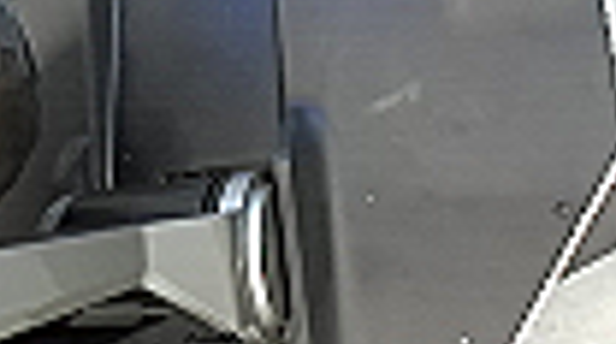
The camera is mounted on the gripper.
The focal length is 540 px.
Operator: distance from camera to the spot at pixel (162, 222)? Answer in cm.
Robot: Close to 27.5 centimeters.
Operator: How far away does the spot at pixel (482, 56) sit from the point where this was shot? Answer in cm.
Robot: Its depth is about 39.9 centimeters.
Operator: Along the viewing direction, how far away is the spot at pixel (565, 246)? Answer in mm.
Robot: Somewhere near 367 millimeters.
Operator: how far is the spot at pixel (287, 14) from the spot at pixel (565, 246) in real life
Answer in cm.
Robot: They're about 26.4 centimeters apart.
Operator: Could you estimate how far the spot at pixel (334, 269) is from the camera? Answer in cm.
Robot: Somewhere near 39.0 centimeters.
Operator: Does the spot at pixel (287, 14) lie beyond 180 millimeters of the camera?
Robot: Yes
